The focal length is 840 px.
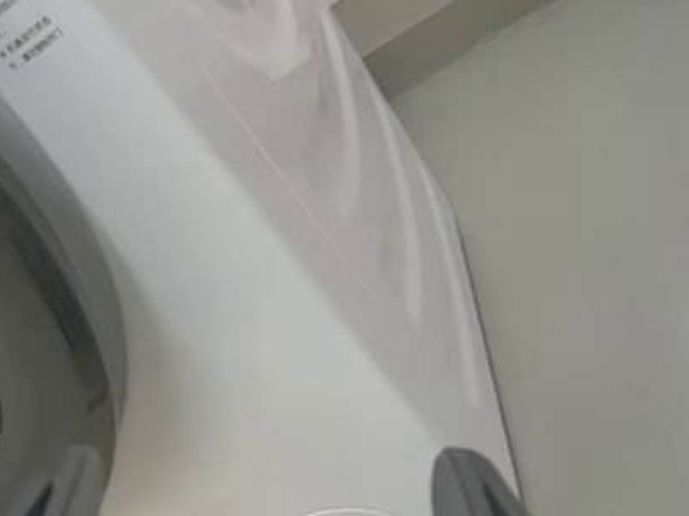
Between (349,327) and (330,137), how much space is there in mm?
186

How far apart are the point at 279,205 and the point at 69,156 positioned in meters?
0.103

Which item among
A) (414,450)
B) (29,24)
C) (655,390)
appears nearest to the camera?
(29,24)

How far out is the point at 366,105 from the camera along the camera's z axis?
2.476 feet

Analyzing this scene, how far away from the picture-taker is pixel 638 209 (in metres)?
0.795

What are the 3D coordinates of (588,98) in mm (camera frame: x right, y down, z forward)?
(253, -163, 966)

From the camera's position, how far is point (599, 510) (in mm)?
585

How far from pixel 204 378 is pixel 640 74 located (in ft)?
2.201

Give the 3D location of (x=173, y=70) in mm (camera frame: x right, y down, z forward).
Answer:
(-76, -81, 381)

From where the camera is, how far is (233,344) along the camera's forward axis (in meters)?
0.440

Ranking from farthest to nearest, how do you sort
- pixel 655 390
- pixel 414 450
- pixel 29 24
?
pixel 655 390
pixel 414 450
pixel 29 24

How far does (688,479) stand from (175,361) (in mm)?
354

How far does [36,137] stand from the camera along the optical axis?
368 mm

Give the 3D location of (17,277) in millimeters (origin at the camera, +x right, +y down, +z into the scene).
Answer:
(-142, 8, 356)

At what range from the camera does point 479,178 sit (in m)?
0.973

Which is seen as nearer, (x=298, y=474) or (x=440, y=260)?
(x=298, y=474)

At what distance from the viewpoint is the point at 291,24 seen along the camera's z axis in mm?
627

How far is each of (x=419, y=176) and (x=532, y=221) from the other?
12.0 cm

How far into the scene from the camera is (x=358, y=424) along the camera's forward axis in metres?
0.478

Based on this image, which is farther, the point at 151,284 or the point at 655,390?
the point at 655,390

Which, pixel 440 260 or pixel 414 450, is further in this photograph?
pixel 440 260

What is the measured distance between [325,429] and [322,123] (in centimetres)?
20.7

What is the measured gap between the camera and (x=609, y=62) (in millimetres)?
994
